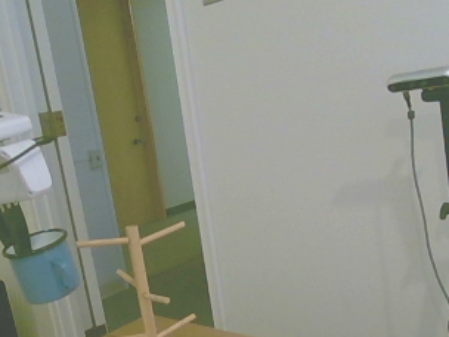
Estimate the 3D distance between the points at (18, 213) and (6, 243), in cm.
4.9
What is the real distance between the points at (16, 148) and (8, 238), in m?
0.149
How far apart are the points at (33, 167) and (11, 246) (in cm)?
14.1
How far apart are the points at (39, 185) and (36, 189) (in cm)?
0.7
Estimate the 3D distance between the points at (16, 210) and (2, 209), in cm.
1.9
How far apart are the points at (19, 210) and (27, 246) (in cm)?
5.2
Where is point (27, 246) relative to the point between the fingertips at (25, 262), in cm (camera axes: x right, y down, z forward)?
0.6, -2.3, -1.0
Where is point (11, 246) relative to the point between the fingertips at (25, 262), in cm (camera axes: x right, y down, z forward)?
-1.5, -2.3, -1.5
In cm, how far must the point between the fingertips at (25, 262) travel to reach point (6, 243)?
3.8
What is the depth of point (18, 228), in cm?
81.2
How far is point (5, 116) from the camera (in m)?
0.760
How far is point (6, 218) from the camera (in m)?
0.802
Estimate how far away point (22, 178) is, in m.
0.733
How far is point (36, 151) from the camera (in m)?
0.751
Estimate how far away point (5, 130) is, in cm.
72.7
